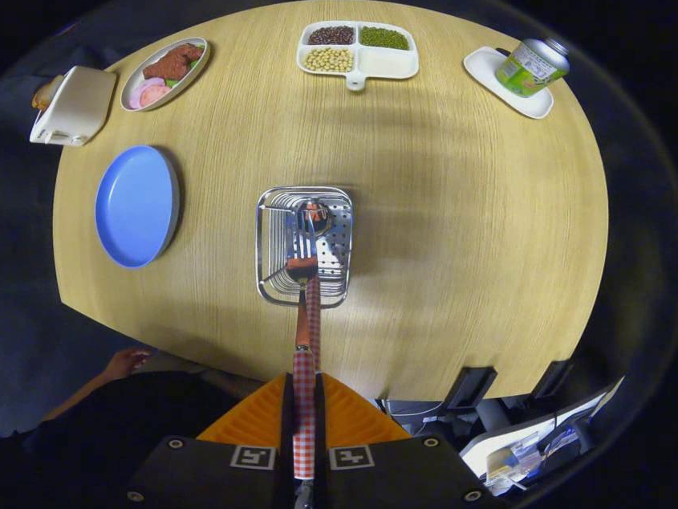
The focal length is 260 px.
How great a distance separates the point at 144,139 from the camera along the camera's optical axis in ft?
1.00

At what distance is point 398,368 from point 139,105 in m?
0.64

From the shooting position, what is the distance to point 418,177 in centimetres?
27.7

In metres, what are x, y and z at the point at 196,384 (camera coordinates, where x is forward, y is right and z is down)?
(0.295, -0.201, 0.217)

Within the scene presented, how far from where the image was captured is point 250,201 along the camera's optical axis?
0.30m

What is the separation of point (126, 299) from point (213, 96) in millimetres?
431

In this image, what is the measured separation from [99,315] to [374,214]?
61.6 cm

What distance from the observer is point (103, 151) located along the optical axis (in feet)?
1.04

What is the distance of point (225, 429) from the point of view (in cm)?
7.3

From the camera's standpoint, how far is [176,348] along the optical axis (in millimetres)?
367

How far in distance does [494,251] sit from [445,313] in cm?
10.4

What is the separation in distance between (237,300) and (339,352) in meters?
0.16

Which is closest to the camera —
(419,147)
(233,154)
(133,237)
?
(419,147)

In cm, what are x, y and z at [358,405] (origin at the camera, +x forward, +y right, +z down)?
(10.1, 1.1, 7.8)

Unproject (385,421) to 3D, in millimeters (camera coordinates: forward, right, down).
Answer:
(87, 22, 78)

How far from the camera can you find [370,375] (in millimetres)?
322

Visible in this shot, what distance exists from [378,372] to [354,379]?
3.6 cm

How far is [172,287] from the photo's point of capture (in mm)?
343

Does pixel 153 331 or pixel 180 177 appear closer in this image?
pixel 180 177

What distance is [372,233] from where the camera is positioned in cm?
29.2

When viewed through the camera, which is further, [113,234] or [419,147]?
[113,234]

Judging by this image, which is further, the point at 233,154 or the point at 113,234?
the point at 113,234

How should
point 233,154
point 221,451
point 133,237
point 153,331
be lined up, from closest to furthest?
point 221,451, point 233,154, point 133,237, point 153,331
